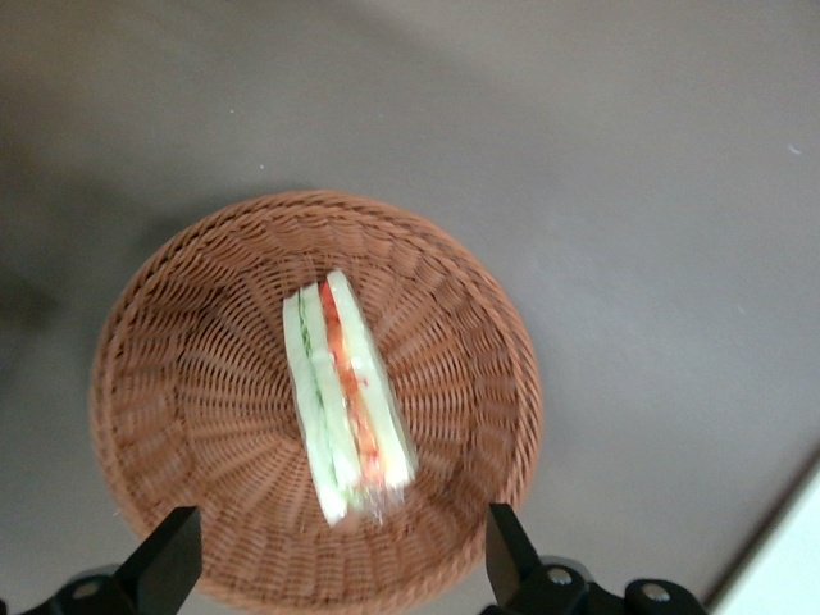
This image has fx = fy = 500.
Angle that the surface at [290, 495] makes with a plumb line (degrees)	87
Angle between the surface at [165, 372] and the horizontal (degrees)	57
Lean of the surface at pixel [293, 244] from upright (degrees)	29
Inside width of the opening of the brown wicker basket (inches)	10.6
